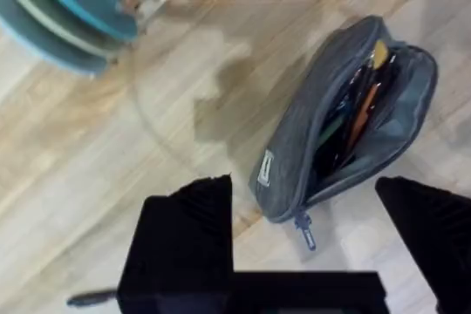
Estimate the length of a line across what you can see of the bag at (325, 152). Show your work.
Actual size ≈ 22.0 cm
Edges: (278, 221), (402, 42)
Size in pixels = √((402 − 278)² + (221 − 42)²) = 218 px
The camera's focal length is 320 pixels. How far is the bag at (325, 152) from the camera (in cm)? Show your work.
Depth = focal length × actual size / size in pixels = 320 × 22.0 / 218 = 32.3 cm
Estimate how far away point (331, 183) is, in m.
0.308
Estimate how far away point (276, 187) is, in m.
0.333
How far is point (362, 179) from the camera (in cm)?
29.8
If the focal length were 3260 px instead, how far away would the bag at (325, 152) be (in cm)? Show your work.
Depth = focal length × actual size / size in pixels = 3260 × 22.0 / 218 = 329.0 cm
